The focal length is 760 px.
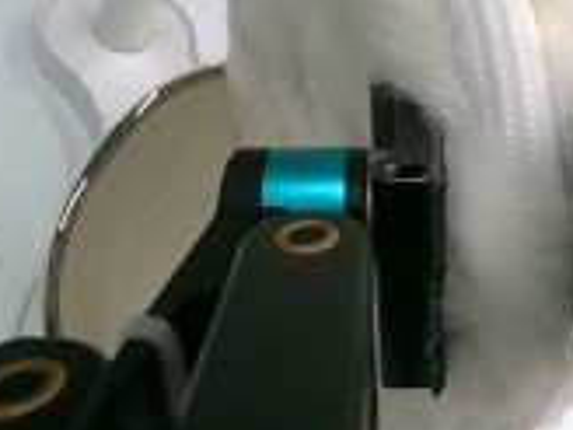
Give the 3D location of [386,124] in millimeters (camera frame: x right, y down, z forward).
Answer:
(14, -12, 102)

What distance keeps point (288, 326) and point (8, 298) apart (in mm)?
208

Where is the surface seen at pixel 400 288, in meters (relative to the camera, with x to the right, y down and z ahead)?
(0.014, 0.009, 0.090)

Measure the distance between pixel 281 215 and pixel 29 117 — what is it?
9.03 inches

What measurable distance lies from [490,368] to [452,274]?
16 millimetres

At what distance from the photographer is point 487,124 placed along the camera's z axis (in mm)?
96

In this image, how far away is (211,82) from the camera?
0.203m

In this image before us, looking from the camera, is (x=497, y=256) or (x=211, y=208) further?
(x=211, y=208)

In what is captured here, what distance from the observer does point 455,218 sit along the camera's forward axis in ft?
0.323

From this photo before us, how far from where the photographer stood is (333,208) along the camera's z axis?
0.088m

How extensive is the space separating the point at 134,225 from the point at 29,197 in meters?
0.077

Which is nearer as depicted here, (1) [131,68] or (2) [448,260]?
(2) [448,260]

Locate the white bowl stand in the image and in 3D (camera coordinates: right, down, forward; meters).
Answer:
(99, 232), at (-0.045, 0.004, 0.204)

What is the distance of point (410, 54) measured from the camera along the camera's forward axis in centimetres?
10.1

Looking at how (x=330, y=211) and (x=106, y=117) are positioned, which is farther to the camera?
(x=106, y=117)

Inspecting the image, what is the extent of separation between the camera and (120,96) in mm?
290

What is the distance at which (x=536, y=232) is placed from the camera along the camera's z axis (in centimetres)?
9.7

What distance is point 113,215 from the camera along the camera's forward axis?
20.6cm
